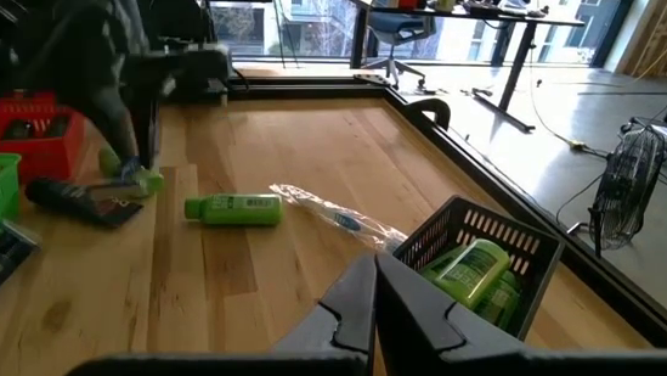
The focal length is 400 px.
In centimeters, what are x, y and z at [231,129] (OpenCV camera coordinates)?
(-15.4, -8.8, 60.1)

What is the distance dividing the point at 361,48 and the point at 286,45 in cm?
109.1

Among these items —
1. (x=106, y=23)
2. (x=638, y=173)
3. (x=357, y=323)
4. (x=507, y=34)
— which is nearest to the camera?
(x=357, y=323)

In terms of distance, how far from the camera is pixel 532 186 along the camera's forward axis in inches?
90.26

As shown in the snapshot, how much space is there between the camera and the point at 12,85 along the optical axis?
28.4 centimetres

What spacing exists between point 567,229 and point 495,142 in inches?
38.85

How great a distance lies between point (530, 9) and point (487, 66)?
1.361m

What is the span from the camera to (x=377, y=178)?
0.524 metres

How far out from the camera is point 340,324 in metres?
0.065

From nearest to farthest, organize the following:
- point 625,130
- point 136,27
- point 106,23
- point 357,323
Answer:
1. point 357,323
2. point 106,23
3. point 136,27
4. point 625,130

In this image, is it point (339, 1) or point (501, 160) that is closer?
point (501, 160)

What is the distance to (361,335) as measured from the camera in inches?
2.43

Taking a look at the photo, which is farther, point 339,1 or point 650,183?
point 339,1

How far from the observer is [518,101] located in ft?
11.599

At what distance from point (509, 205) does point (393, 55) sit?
3.374 metres

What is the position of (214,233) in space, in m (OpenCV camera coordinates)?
(-0.120, 0.046, 0.398)

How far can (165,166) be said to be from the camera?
1.626 ft

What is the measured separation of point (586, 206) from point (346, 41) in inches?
94.33

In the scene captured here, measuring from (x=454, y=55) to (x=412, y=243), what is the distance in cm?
402.9

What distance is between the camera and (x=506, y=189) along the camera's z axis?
499 millimetres

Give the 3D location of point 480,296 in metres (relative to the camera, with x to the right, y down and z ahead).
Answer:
(0.117, 0.086, 0.307)

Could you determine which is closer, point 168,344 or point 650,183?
point 168,344

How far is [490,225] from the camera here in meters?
0.389
